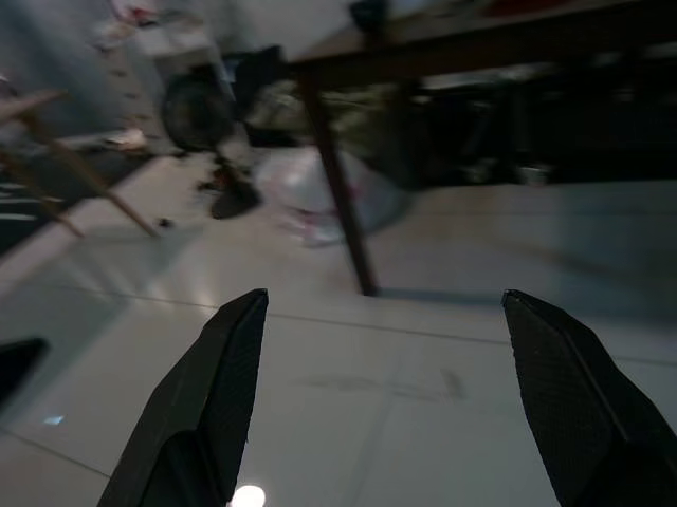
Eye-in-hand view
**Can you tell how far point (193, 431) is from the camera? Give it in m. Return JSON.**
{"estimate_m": 0.065}

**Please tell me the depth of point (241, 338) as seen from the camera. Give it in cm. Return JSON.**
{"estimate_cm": 8.6}

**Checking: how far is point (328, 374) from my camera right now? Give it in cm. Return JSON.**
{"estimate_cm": 99.8}

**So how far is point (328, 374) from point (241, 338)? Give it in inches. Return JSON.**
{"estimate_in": 37.5}

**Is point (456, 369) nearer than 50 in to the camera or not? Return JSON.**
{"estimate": true}

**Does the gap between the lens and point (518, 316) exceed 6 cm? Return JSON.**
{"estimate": true}

